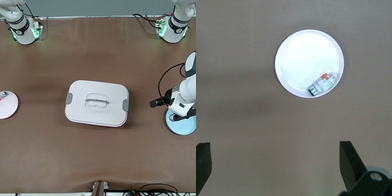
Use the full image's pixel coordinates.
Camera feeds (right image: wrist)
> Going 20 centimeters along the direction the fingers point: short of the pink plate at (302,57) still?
yes
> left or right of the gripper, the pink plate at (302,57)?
right
